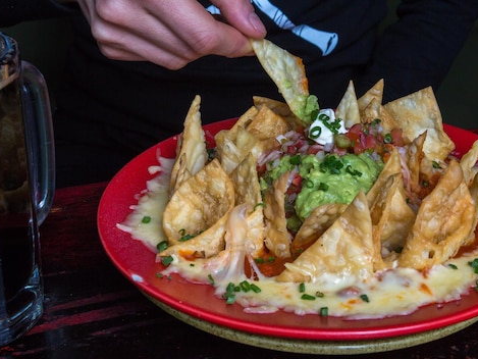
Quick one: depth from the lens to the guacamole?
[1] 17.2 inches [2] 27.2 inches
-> 2
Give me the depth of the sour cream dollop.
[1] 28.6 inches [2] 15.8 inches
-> 1
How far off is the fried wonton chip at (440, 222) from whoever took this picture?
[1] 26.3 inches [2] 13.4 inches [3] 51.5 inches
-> 1
